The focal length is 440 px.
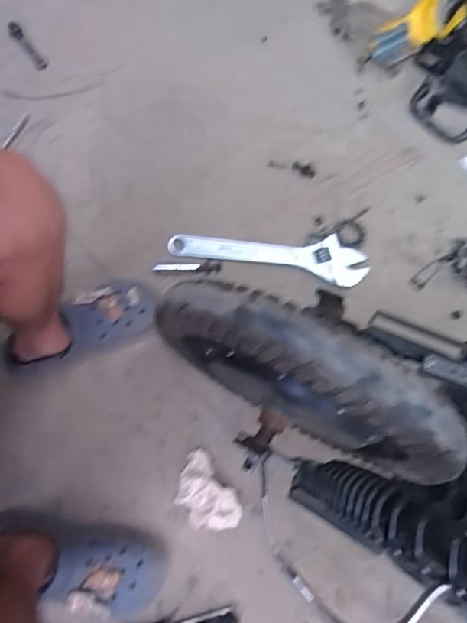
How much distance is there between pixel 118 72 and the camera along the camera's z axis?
0.838m

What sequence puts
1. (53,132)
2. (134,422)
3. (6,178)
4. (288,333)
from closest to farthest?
(6,178)
(288,333)
(134,422)
(53,132)

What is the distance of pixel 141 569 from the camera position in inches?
24.24

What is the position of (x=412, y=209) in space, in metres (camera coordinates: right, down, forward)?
(0.337, -0.196, 0.866)

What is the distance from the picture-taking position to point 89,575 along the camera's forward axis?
0.591m

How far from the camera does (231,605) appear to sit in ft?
2.161

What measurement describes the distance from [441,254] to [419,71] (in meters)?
0.393

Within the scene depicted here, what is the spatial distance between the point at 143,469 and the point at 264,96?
28.85 inches

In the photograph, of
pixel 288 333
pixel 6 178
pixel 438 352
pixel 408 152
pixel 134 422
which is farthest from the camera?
pixel 408 152

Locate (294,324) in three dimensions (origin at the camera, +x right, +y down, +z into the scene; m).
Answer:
(0.052, 0.011, 0.389)

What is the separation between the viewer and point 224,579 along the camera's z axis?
0.671m

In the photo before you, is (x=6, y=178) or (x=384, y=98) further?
(x=384, y=98)

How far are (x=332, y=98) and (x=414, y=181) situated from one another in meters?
0.236

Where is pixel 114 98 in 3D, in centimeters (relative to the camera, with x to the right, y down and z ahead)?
(-23.0, -40.9, 82.9)

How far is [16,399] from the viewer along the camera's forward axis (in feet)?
2.326

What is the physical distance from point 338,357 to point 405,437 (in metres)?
0.094

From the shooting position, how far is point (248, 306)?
40.6 centimetres

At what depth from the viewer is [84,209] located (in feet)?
2.655

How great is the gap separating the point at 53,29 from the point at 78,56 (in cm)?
8.3

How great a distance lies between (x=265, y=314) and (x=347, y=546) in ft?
1.628

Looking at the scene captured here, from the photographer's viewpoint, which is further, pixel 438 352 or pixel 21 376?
pixel 21 376

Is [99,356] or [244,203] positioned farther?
[244,203]

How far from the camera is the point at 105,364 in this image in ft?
2.365
